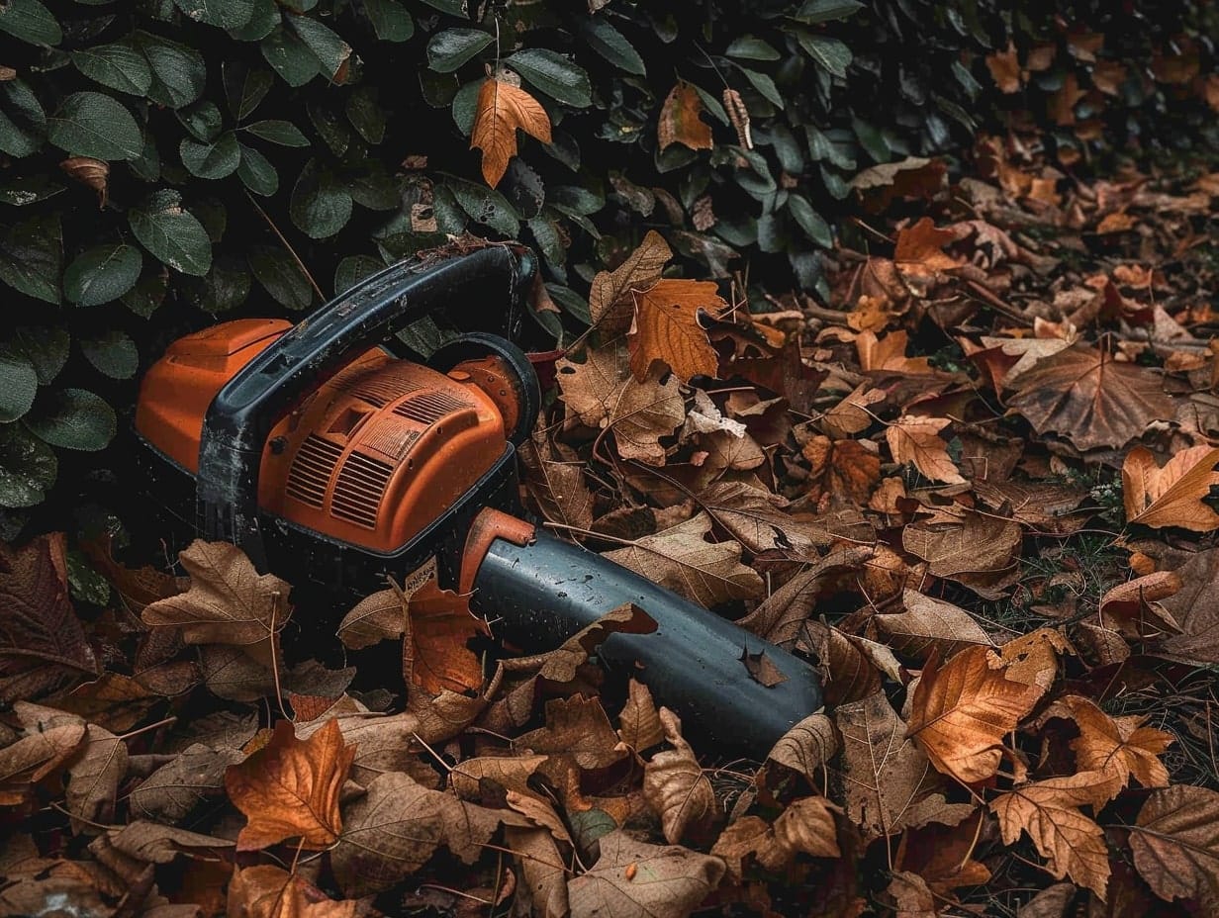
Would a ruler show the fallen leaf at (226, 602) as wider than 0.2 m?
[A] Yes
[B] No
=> B
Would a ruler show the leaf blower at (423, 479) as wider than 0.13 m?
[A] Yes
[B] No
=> A
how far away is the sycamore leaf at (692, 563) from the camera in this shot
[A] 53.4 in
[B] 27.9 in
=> A
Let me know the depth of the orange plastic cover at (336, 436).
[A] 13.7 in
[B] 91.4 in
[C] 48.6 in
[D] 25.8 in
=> C
